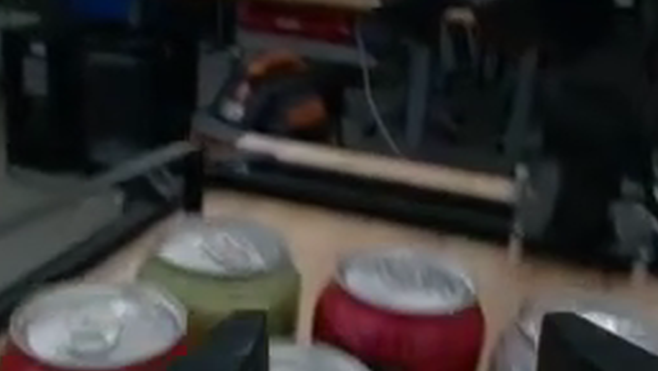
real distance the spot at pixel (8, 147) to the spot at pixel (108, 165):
0.4 m
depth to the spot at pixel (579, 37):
0.5 m
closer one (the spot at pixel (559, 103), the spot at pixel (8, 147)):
the spot at pixel (559, 103)
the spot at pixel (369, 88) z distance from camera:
3.4 m
